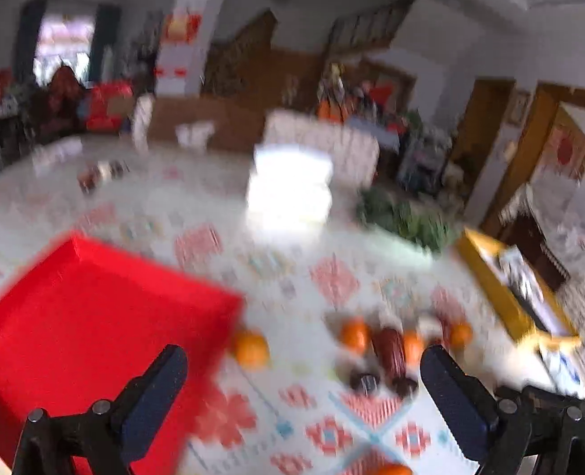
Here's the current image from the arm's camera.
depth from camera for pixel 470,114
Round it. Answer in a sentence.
The estimated depth of pixel 470,114 from the camera is 296 centimeters.
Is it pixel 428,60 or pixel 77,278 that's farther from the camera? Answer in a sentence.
Of pixel 428,60 and pixel 77,278, the more remote from the camera is pixel 428,60.
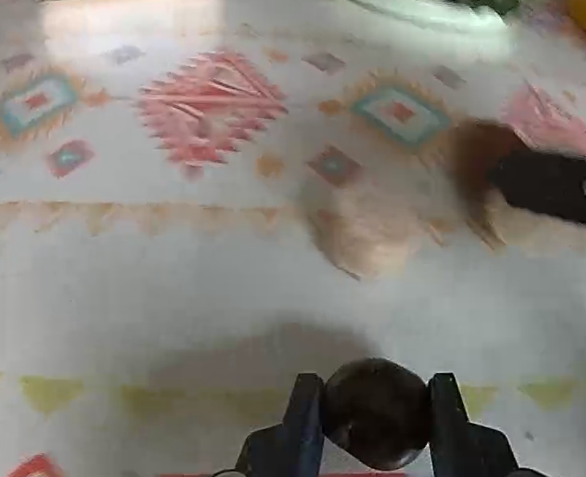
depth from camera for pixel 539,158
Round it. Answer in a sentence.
The estimated depth of pixel 539,158 from the camera is 12 centimeters.
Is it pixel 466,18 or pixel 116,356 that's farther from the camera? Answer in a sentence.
Of pixel 466,18 and pixel 116,356, the more remote from the camera is pixel 466,18.
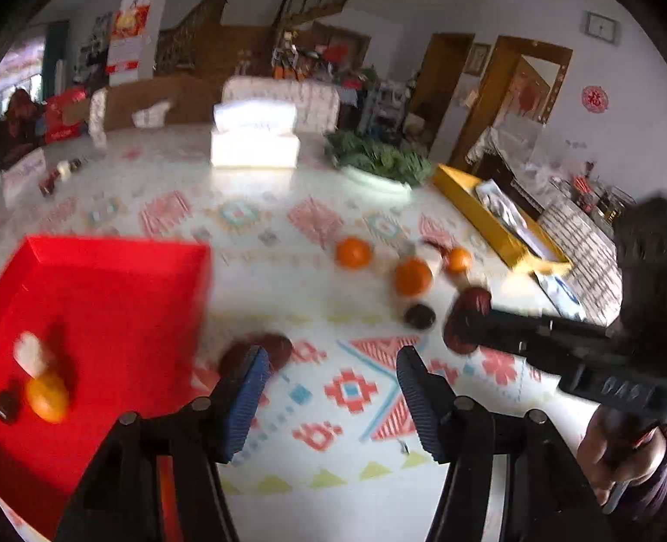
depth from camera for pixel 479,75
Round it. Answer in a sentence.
The estimated depth of pixel 479,75 from the camera is 193 centimeters.
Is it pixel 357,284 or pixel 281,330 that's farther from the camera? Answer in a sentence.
Of pixel 357,284 and pixel 281,330, the more remote from the camera is pixel 357,284.
